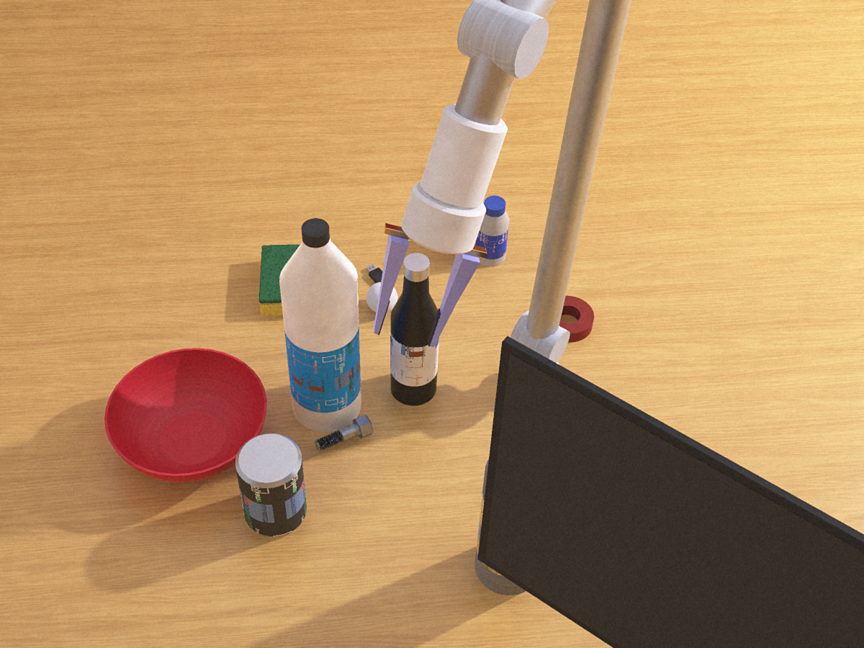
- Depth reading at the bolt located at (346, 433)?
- 1.42 meters
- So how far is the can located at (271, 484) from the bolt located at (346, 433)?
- 0.18 meters
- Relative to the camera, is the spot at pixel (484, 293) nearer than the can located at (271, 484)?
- no
